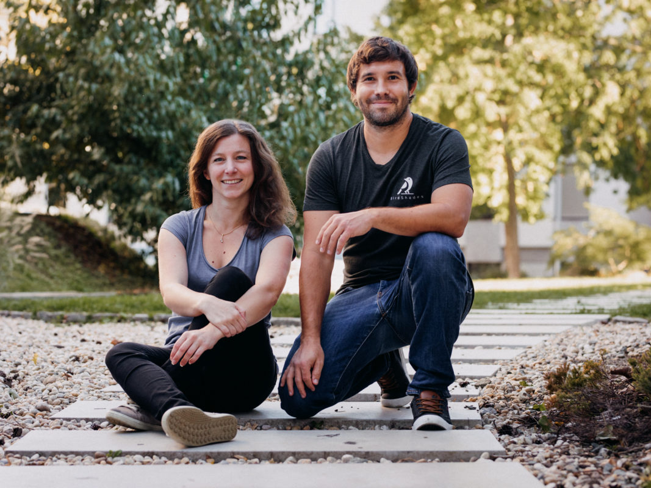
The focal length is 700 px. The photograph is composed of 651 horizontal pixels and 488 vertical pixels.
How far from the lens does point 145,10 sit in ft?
30.3

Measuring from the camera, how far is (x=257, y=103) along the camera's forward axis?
934 centimetres

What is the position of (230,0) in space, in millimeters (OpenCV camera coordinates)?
(-1309, -3373, 9673)

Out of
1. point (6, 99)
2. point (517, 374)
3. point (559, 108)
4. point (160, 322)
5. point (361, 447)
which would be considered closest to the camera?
point (361, 447)

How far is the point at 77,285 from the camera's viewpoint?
10.2 m

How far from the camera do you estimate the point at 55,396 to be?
3.04 m

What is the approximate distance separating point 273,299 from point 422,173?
0.74m

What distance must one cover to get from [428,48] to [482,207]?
5.93 meters

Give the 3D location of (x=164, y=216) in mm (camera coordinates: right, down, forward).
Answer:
(-2150, -371, 9319)

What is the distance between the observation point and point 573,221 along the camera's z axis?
20179mm

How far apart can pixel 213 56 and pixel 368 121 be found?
22.6ft

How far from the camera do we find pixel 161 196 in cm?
903

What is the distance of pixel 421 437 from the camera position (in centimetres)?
230

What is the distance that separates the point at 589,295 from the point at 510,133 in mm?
4728

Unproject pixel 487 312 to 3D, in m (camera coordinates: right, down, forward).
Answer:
(1.52, 0.64, 6.57)

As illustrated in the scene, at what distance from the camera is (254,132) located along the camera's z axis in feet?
9.36

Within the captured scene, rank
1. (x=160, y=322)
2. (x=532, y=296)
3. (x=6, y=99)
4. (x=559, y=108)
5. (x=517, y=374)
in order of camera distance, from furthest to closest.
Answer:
(x=559, y=108) > (x=6, y=99) > (x=532, y=296) > (x=160, y=322) > (x=517, y=374)

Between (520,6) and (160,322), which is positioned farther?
(520,6)

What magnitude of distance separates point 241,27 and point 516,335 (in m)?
6.30

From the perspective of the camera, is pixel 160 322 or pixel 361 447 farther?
pixel 160 322

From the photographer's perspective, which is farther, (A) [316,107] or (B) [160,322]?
(A) [316,107]

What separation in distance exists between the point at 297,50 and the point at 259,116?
116cm

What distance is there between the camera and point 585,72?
13474 mm
